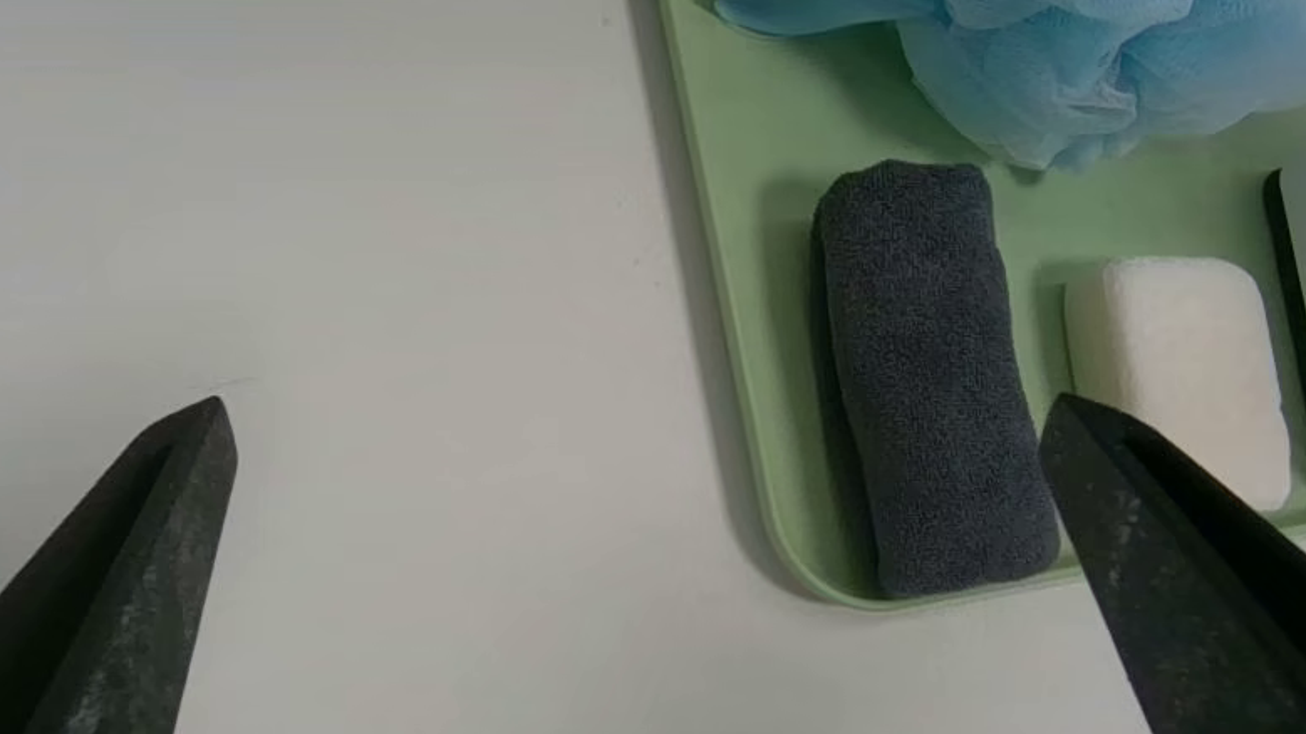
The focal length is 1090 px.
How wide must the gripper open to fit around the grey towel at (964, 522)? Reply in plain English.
Best guess: 4.9 centimetres.
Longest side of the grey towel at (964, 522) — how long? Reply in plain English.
Around 12.5 centimetres long.
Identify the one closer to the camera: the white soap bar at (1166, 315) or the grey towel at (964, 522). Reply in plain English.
Looks like the grey towel.
